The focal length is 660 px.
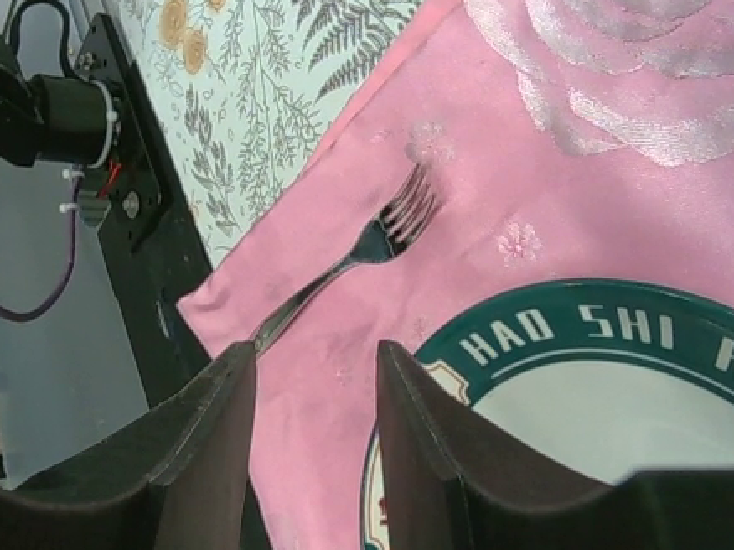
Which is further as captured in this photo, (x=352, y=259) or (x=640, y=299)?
(x=352, y=259)

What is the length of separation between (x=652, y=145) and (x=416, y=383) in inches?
5.29

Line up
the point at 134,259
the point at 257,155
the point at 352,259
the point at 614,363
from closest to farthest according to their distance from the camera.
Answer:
the point at 614,363 → the point at 352,259 → the point at 257,155 → the point at 134,259

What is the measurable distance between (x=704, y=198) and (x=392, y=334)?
134mm

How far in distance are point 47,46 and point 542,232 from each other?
0.569 m

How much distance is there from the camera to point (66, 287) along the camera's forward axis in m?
0.580

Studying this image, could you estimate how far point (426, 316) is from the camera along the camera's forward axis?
27.4 centimetres

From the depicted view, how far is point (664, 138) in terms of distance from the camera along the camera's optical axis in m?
0.204

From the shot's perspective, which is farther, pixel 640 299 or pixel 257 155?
pixel 257 155

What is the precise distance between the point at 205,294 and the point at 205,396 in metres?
0.272

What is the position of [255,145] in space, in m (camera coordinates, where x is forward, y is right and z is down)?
(0.367, -0.063, -0.073)

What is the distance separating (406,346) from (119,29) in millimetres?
373

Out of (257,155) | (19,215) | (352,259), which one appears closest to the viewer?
(352,259)

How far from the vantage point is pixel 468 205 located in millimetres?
257

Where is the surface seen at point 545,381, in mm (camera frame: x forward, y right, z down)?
(229, 60, 36)

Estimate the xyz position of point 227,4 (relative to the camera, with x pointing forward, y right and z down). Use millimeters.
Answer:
(387, -84, -162)

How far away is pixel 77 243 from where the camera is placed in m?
0.560

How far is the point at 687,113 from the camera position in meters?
0.198

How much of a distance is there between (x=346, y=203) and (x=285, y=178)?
61 mm

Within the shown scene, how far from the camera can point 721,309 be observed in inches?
7.01

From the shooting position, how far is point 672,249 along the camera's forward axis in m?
0.204

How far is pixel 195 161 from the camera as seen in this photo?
1.357 feet
